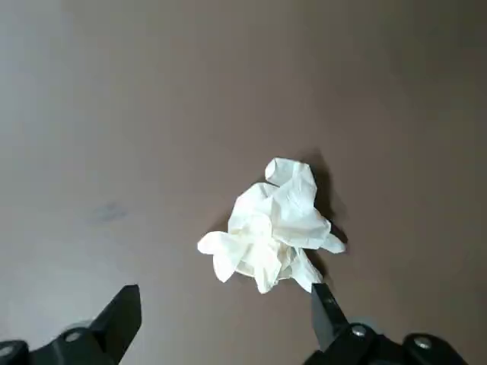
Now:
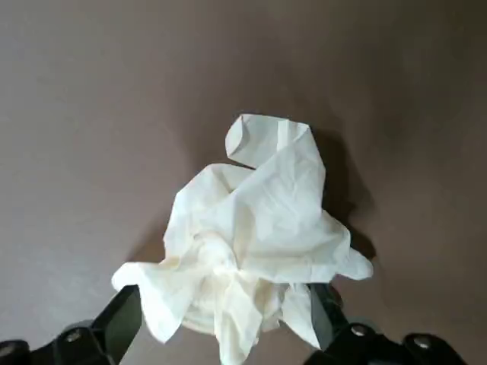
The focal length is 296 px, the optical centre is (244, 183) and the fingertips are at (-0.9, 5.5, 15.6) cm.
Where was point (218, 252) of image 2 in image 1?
[260, 226]
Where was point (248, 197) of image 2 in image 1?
[278, 198]
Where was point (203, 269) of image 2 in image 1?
[251, 238]
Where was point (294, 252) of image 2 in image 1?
[300, 230]
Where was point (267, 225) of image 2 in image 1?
[286, 215]
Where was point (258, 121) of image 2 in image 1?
[283, 161]
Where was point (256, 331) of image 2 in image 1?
[277, 274]
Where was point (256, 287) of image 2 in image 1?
[278, 249]
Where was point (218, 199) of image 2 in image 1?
[261, 199]
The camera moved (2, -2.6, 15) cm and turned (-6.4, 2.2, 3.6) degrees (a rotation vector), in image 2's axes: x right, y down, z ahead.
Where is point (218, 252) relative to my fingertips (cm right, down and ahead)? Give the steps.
Same point in image 1: (260, 226)
Lens distortion: small
With the camera's turn undone = (260, 226) rotated by (6.4, -2.2, -3.6) degrees = (250, 192)
Parallax in y = 192 - 252 = -60 px
Pixels from centre = 192 - 183 = 9 px
Depth = (focal length * move down - pixels from centre * move ahead) / parallax = (296 * (-2.6) - 9 * 15) / (-60) = (-769.6 - 135) / (-60) = -904.6 / (-60) = 15.1 cm
Right of the camera = (x - centre x) * depth / focal length = (218 - 244) * 15.1 / 296 = -1.3 cm
Down from the camera = (y - centre y) * depth / focal length = (252 - 183) * 15.1 / 296 = 3.5 cm
From the fingertips = (right, down, depth) - fingertips = (-1.3, 3.5, 15.1) - (-0.9, 5.5, 15.6) = (-0.4, -2.0, -0.5) cm
Would closing now pinch that exact spot? no
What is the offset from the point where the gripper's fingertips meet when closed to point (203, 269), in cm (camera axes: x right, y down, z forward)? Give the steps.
Same point in image 1: (251, 238)
Lens distortion: small
With the camera's turn undone = (251, 238) rotated by (6.4, -2.2, -3.6) degrees = (242, 204)
Parallax in y = 204 - 269 = -65 px
Pixels from centre = 204 - 183 = 21 px
Depth = (focal length * move down - pixels from centre * move ahead) / parallax = (296 * (-2.6) - 21 * 15) / (-65) = (-769.6 - 315) / (-65) = -1084.6 / (-65) = 16.7 cm
Right of the camera = (x - centre x) * depth / focal length = (203 - 244) * 16.7 / 296 = -2.3 cm
Down from the camera = (y - centre y) * depth / focal length = (269 - 183) * 16.7 / 296 = 4.9 cm
From the fingertips = (right, down, depth) - fingertips = (-2.3, 4.9, 16.7) - (-0.9, 5.5, 15.6) = (-1.4, -0.6, 1.1) cm
Would closing now pinch that exact spot? maybe
